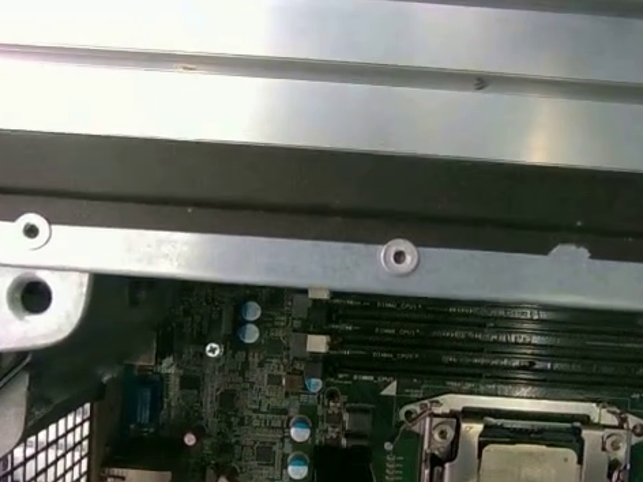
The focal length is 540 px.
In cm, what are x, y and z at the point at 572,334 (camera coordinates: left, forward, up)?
(-10.2, 22.1, -3.8)

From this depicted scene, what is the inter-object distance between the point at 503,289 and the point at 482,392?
162 mm

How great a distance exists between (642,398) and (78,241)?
0.232 metres

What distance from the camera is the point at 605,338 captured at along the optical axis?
0.726 feet

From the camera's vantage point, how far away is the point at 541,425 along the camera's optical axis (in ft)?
0.709

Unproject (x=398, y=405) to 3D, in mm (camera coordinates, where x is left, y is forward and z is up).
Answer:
(-31, 219, -67)

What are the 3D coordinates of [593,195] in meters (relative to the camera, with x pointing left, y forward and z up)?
(-0.036, 0.073, 0.006)

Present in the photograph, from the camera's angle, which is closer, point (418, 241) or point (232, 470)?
point (418, 241)

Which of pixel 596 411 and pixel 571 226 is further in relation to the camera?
pixel 596 411

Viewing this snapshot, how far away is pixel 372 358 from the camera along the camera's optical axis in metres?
0.220

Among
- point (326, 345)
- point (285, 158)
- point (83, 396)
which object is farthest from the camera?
point (326, 345)

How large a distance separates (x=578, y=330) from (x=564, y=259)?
168mm

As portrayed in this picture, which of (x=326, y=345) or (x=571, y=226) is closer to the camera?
(x=571, y=226)

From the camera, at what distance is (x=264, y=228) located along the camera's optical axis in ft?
0.238

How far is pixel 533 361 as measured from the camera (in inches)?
8.68

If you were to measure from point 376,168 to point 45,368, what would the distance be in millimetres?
70

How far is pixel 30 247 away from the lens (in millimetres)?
72

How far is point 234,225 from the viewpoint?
0.072 metres

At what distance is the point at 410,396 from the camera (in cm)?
22.0

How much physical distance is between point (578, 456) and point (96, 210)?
0.705 feet

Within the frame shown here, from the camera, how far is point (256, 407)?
0.715 feet

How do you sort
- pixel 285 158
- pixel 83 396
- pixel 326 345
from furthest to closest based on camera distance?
pixel 326 345
pixel 83 396
pixel 285 158

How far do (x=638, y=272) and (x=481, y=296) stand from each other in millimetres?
21
